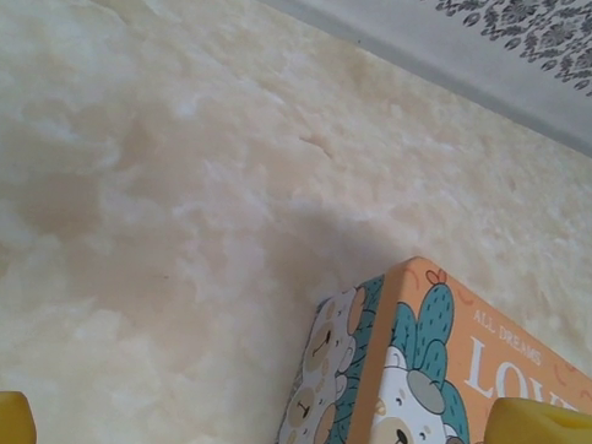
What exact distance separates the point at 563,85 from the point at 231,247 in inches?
18.00

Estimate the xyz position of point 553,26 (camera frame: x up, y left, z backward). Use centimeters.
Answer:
(18.1, -23.8, -47.5)

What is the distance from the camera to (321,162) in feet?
1.095

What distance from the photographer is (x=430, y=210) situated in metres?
0.381

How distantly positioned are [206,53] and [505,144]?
31.7 centimetres

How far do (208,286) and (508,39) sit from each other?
1.312ft

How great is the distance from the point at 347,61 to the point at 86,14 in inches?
8.00

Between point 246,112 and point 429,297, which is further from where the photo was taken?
point 246,112

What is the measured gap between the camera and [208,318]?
24.2cm

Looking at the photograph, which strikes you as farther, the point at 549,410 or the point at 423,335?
the point at 423,335

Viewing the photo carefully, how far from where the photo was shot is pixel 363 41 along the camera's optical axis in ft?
1.482

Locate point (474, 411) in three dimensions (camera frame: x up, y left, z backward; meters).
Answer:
(-0.084, -0.079, -0.217)

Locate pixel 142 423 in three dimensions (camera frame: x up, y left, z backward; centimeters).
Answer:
(-8.9, 6.8, -20.4)

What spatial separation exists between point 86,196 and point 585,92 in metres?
0.551

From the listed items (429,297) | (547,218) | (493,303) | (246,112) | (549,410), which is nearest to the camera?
(549,410)

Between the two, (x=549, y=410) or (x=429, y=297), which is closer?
(x=549, y=410)

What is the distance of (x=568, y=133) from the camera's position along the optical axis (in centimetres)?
62.0

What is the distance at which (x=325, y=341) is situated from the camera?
0.251m

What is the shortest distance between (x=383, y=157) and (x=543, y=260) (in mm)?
189

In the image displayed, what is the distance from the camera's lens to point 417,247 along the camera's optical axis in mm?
356

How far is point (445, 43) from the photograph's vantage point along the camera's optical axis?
0.479 metres

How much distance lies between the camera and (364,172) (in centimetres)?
35.5

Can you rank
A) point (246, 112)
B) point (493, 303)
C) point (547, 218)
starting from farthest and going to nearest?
point (547, 218) > point (493, 303) > point (246, 112)
